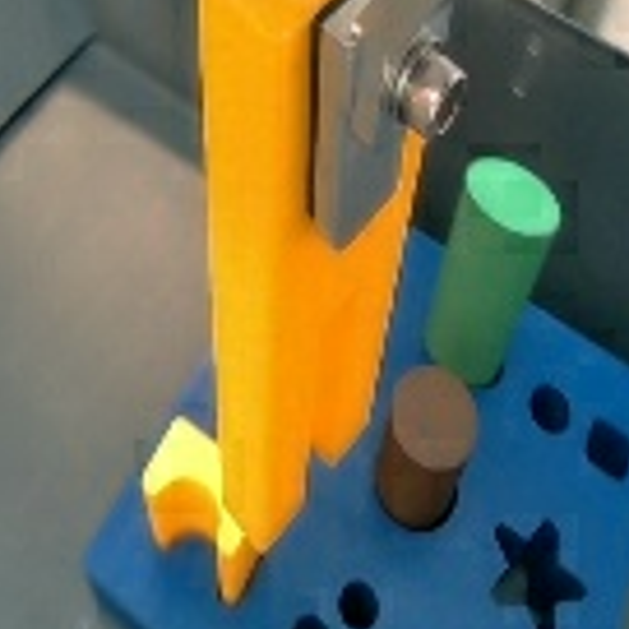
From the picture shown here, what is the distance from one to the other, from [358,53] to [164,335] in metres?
0.35

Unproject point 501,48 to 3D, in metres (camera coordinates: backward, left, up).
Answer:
(-0.405, -0.104, 0.111)

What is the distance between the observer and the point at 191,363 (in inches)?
17.64

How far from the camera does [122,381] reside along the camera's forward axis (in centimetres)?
43.8

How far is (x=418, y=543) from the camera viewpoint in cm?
36.0

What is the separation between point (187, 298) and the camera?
0.47 m

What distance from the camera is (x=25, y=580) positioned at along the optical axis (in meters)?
0.38

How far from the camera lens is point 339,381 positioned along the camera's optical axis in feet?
0.71

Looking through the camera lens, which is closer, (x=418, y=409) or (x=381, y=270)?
(x=381, y=270)

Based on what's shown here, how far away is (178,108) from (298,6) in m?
0.43

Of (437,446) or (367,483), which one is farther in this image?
(367,483)

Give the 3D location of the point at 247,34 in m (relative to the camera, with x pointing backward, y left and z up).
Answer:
(-0.124, 0.012, 0.036)

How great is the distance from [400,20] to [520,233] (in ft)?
0.70

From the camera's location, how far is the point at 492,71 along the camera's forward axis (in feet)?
1.36

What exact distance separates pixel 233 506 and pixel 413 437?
11.5cm

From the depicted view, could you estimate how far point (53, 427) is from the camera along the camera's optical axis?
0.42 metres

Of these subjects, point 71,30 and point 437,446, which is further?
point 71,30

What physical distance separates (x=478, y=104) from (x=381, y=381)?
13.9 centimetres

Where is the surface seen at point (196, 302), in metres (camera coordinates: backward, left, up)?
(-0.466, 0.077, 0.006)

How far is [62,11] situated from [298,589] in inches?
15.24

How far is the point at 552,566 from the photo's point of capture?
0.37 m

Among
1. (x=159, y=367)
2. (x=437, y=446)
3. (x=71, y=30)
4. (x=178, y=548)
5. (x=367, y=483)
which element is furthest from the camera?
(x=71, y=30)

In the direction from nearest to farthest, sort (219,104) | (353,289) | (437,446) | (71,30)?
(219,104), (353,289), (437,446), (71,30)
